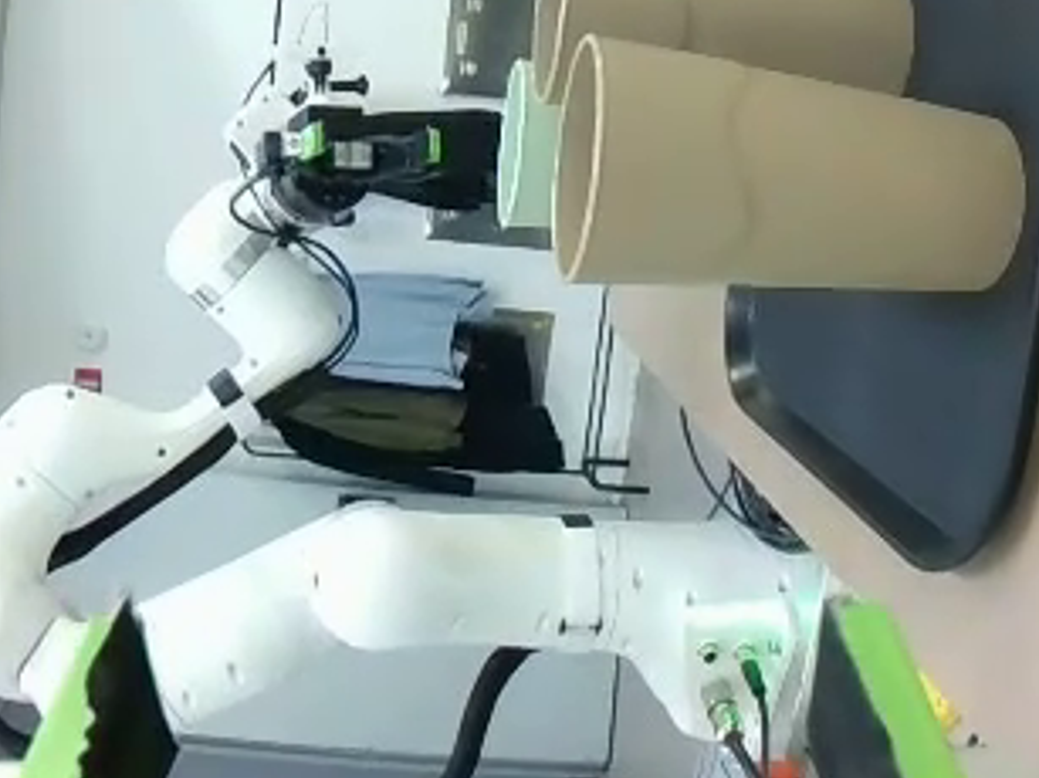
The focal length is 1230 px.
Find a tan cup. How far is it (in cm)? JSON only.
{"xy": [705, 167], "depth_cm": 38.5}
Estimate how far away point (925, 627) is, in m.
0.454
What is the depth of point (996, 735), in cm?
39.0
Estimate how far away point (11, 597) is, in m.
0.924
